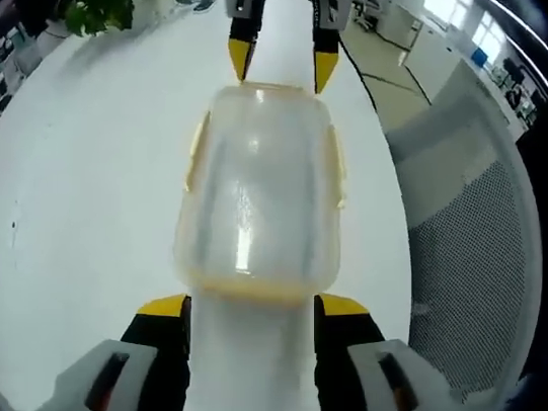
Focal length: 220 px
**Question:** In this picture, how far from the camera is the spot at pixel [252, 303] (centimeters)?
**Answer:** about 18.2 centimetres

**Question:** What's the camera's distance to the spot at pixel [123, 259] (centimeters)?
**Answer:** about 17.6 centimetres

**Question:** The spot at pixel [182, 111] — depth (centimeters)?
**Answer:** about 25.3 centimetres

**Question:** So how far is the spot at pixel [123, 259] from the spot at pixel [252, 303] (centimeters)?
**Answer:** about 13.9 centimetres

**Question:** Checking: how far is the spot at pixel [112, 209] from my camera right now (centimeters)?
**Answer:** about 19.3 centimetres

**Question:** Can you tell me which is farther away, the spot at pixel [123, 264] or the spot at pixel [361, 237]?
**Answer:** the spot at pixel [361, 237]

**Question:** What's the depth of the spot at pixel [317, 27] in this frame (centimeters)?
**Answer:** about 12.7 centimetres

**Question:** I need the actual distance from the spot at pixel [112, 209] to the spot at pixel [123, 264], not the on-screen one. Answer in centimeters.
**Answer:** about 6.6 centimetres

